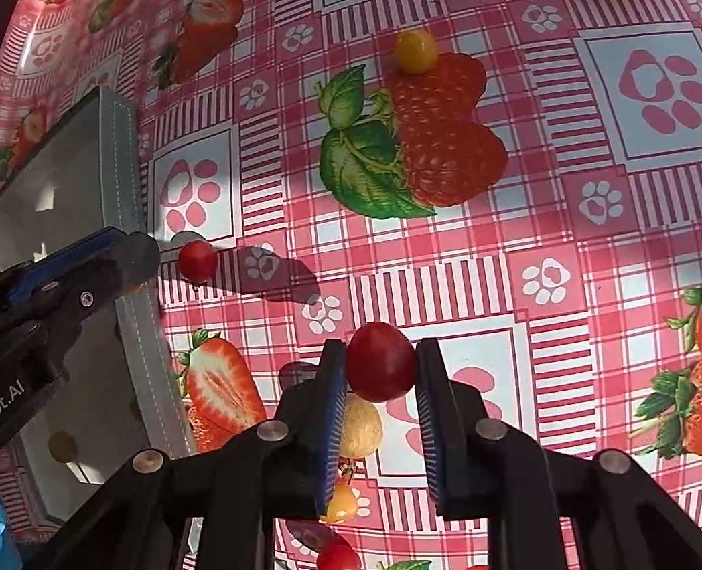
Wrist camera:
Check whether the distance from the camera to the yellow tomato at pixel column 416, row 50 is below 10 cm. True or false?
False

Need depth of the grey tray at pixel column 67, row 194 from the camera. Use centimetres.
27.1

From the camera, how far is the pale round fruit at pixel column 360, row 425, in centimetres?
16.1

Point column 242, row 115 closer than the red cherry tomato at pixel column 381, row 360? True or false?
False

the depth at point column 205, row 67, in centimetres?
22.7

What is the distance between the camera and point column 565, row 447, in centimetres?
14.8

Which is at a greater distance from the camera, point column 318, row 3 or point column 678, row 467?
point column 318, row 3

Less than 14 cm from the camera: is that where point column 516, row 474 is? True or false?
True

